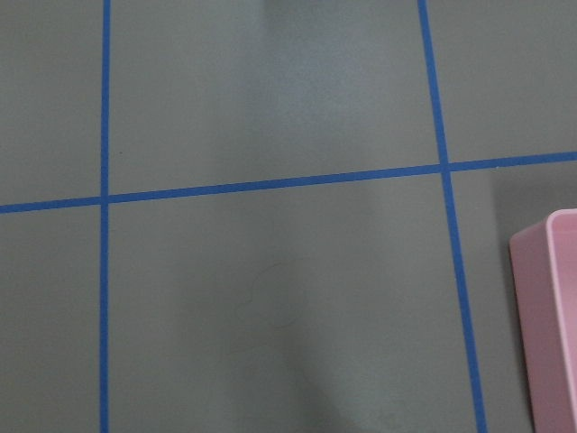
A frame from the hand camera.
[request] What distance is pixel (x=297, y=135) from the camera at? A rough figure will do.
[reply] 49 cm
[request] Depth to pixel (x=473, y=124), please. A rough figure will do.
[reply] 47 cm
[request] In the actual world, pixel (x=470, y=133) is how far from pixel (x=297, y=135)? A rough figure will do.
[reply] 20 cm
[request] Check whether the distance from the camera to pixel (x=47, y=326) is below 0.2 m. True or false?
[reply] false
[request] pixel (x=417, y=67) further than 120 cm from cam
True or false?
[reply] false
